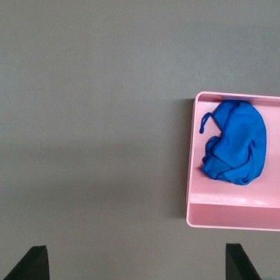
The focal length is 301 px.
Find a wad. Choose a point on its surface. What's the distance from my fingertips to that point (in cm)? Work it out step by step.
Where the fingertips would meet: at (137, 250), depth ≈ 16.4 cm
Wad: at (236, 143), depth ≈ 58.9 cm
Ahead = object depth - fingertip depth = 58.9 - 16.4 = 42.5 cm
Right of the fingertips ≈ 16.8 cm
Down from the fingertips ≈ -5.4 cm
Distance = sqrt(ahead^2 + right^2 + down^2) = sqrt(42.5^2 + 16.8^2 + (-5.4)^2) = 46.0 cm
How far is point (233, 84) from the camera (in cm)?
61.1
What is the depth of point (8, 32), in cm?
59.8
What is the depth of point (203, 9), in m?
0.591
